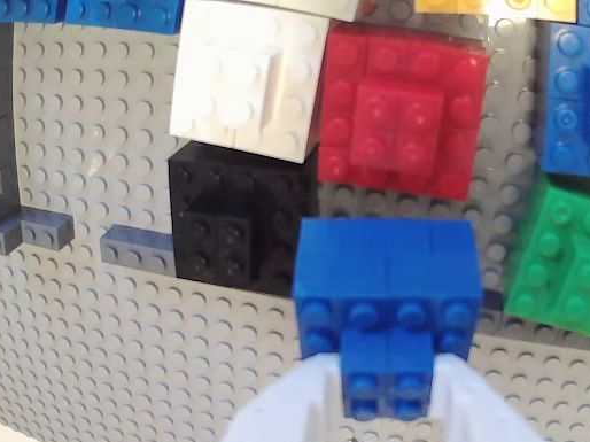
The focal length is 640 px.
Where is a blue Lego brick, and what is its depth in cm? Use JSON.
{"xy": [387, 288], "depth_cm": 11.4}
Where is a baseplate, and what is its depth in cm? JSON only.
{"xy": [110, 333], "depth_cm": 19.7}
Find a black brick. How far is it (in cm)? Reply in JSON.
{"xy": [230, 219], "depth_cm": 13.3}
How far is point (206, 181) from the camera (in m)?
0.139
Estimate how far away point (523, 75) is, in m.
0.138
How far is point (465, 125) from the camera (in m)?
0.126
